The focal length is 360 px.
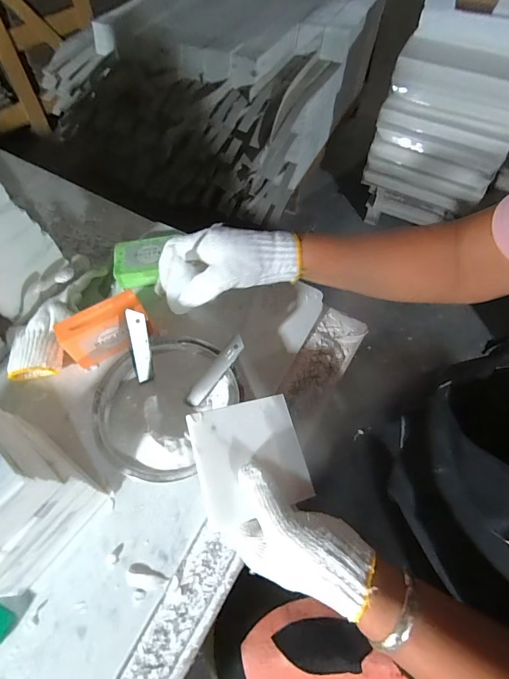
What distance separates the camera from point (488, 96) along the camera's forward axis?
3.566ft

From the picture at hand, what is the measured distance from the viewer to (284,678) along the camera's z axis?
1.219ft

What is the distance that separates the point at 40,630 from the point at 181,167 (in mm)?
1557

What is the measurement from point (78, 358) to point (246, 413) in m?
0.208

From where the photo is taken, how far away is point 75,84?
1.577 meters

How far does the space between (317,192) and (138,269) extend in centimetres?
153.6

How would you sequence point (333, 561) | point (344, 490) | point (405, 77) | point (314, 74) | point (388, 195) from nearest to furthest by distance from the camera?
point (333, 561) → point (344, 490) → point (405, 77) → point (314, 74) → point (388, 195)

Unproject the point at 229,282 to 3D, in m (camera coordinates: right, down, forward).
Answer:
(-0.025, -0.057, 0.361)

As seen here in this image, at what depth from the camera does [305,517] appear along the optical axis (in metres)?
0.296

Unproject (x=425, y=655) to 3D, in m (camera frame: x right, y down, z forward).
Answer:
(0.120, 0.222, 0.252)

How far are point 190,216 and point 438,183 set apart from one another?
102.9 centimetres

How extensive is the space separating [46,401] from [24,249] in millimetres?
172

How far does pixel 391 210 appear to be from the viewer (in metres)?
1.536

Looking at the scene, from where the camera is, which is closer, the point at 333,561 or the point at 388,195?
the point at 333,561

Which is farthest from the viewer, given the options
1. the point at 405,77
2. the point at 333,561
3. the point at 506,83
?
the point at 405,77

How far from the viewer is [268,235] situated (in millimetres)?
369

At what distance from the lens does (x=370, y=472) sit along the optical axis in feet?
1.632

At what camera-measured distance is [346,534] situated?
0.298 meters

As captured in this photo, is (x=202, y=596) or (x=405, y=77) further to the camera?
(x=405, y=77)

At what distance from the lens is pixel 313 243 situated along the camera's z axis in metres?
0.373

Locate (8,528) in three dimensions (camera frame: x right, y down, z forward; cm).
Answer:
(-17.4, 13.3, 25.3)

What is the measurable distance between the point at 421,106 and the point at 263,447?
138.5cm
